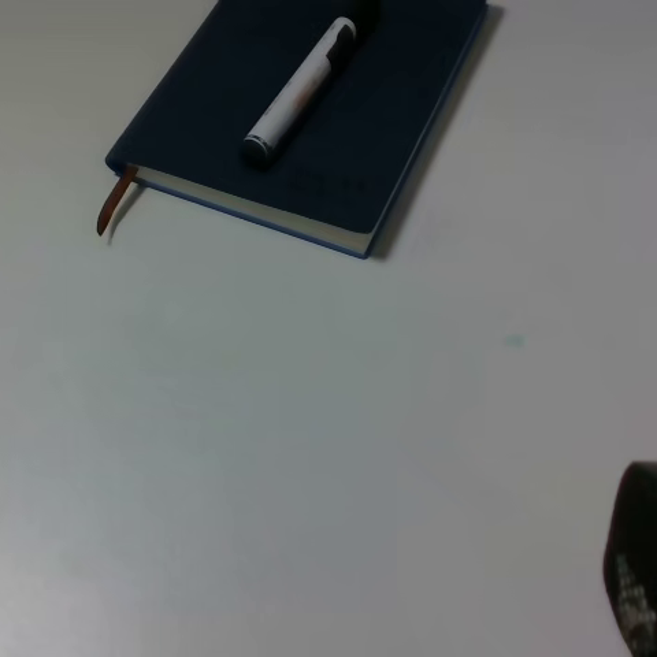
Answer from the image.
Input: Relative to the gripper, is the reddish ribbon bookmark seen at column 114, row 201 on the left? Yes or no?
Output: yes
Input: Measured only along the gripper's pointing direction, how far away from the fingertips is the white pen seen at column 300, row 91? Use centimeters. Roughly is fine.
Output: Close to 35 cm.
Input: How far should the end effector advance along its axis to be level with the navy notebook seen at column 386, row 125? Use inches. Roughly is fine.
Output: 14 in along the approach axis.
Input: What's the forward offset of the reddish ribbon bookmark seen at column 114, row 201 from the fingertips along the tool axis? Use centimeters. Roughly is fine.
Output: Close to 32 cm.
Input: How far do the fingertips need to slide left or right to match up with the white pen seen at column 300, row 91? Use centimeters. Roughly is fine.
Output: Roughly 4 cm right.
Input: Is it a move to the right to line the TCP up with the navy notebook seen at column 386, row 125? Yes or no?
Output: yes
